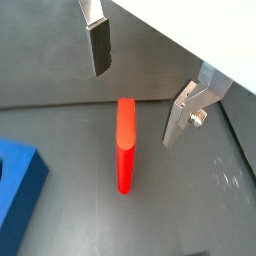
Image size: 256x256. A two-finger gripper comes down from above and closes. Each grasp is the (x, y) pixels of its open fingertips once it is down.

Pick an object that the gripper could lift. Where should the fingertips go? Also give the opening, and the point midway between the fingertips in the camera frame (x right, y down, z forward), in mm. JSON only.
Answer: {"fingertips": [[108, 141], [142, 142]], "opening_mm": 41, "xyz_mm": [1, 13, 194]}

